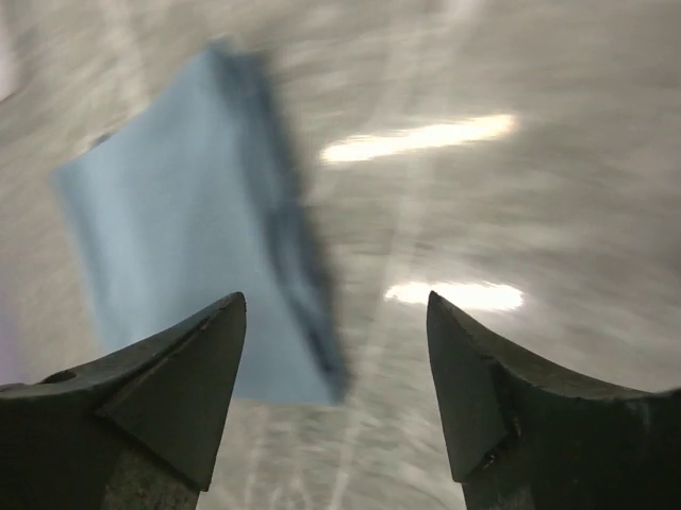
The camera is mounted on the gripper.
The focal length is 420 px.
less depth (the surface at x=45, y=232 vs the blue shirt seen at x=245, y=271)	the blue shirt seen at x=245, y=271
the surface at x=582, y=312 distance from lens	18.6 centimeters
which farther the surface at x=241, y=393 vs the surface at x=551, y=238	the surface at x=241, y=393
